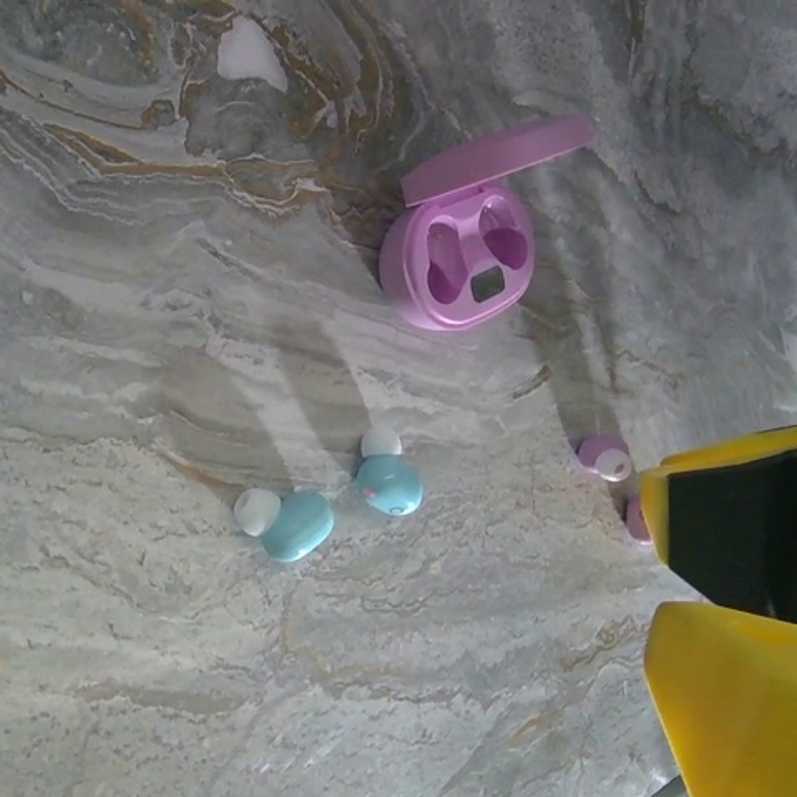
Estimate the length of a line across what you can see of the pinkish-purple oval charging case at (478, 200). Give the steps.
Actual size ~ 6.0 cm
Edge pixels: (422, 328), (511, 128)
Size in the image = sqrt((511 - 422)**2 + (328 - 128)**2) = 219 px
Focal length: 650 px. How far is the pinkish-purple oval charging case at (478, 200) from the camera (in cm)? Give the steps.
Depth = focal length * actual size / size in the image = 650 * 6.0 / 219 = 17.8 cm
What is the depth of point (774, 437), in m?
0.239
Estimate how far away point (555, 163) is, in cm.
24.9
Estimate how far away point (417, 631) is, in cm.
21.4
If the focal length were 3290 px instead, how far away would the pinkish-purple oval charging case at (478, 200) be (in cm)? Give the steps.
Depth = focal length * actual size / size in the image = 3290 * 6.0 / 219 = 90.1 cm
